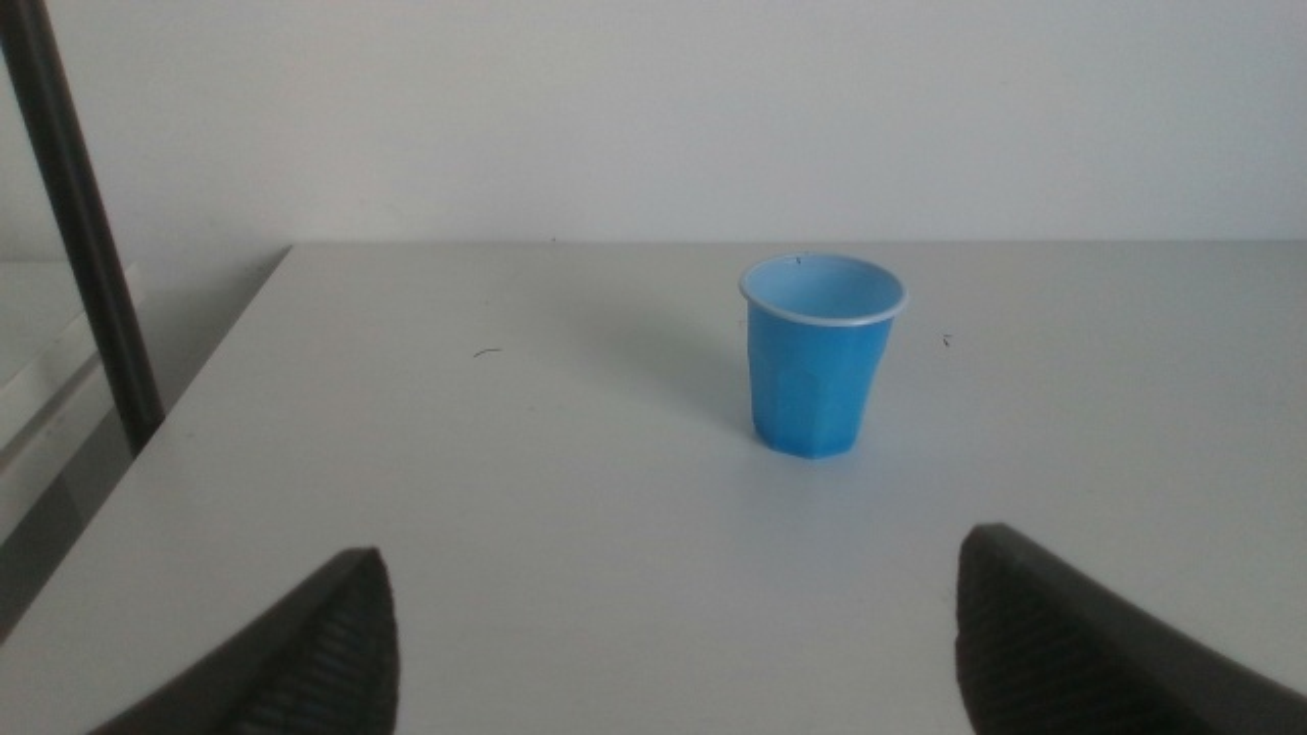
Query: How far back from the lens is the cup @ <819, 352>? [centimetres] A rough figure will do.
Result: About 38 cm
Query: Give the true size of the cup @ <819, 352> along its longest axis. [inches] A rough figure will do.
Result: About 4 in
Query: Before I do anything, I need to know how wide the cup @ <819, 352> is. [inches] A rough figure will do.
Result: About 2 in
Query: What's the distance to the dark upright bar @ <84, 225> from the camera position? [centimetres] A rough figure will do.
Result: About 40 cm
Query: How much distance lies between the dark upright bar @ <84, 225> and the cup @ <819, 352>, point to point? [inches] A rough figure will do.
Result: About 12 in
